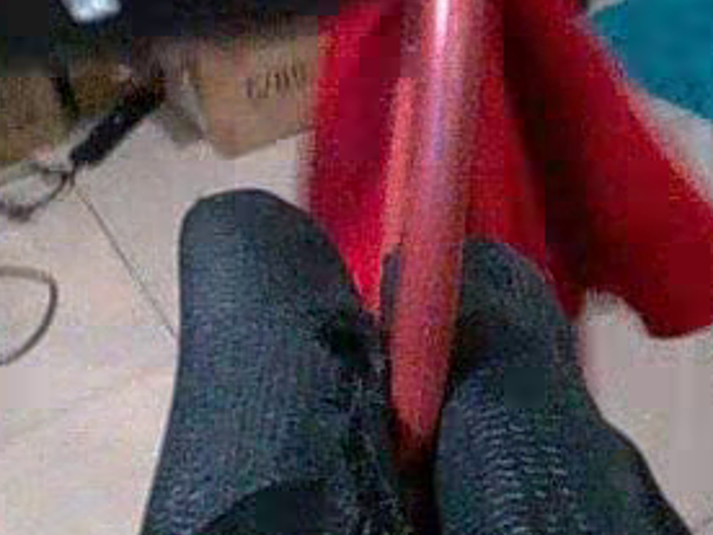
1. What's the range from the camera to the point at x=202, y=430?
6.4 cm
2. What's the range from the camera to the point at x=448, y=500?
6.4 cm
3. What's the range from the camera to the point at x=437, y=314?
6.9 cm
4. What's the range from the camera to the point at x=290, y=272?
7.8 cm
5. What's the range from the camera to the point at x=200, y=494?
6.1 cm
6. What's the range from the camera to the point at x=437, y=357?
6.9 cm
